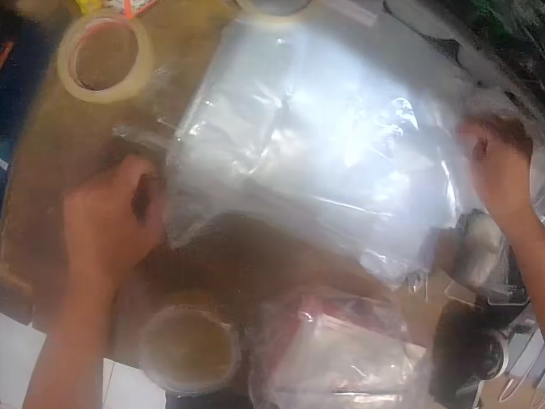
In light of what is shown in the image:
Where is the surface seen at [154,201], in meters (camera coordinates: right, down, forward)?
(-0.111, -0.004, 0.313)

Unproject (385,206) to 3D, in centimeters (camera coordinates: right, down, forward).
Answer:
(13.4, 0.2, 39.5)

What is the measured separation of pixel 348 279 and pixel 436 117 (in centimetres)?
23.1

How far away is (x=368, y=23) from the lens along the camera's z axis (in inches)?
13.90

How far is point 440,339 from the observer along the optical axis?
0.484 m

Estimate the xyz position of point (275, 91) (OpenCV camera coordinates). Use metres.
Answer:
(0.003, -0.117, 0.347)

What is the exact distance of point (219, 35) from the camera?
1.056 feet

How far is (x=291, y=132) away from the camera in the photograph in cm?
35.9

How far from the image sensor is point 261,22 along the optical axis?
0.326 meters

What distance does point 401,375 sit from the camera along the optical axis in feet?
1.222

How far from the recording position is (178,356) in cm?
27.2

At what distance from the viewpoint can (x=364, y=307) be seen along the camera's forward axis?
35.8 cm

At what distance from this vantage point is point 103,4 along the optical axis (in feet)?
0.875

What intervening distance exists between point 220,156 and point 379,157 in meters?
0.182
